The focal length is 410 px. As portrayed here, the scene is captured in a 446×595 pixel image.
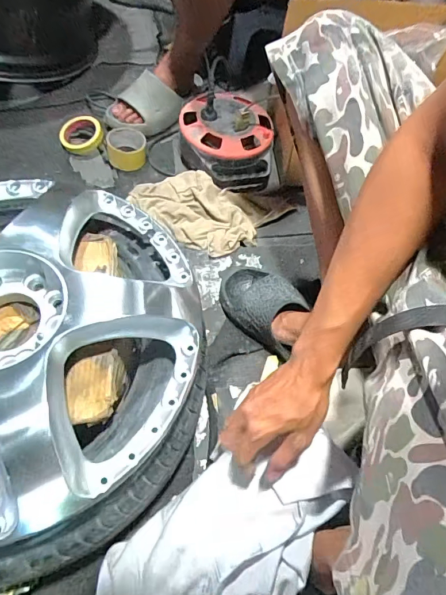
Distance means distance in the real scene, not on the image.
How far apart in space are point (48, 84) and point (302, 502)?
103.8cm

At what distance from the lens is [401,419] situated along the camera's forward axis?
265mm

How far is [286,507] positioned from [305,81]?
50.2 centimetres

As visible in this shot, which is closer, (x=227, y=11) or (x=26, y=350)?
(x=26, y=350)

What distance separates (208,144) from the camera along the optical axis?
32.87 inches

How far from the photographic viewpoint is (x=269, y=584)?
1.450 feet

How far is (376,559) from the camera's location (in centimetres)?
21.9

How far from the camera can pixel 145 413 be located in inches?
18.43

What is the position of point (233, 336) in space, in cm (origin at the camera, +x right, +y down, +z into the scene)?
(1.8, 6.8, 70.2)

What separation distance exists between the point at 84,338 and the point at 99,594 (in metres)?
0.306

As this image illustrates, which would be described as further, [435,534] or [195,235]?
[195,235]

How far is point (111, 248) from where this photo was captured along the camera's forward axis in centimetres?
53.6

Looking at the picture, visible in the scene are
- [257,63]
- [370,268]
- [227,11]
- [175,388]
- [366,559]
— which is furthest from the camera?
[257,63]

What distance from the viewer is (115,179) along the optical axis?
2.901ft

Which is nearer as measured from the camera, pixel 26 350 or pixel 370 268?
pixel 370 268

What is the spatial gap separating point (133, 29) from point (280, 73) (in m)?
0.942

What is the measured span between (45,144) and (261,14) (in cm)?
55.7

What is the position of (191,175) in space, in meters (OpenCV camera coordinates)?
(-0.067, -0.258, 0.859)

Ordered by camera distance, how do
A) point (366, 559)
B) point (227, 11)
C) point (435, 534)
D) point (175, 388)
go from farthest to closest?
point (227, 11)
point (175, 388)
point (366, 559)
point (435, 534)

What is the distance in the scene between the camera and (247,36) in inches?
37.14

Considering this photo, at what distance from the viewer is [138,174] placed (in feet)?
2.903

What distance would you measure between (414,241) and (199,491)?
390mm

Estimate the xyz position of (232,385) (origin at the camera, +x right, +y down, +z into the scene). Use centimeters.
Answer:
(1.5, 14.3, 66.1)
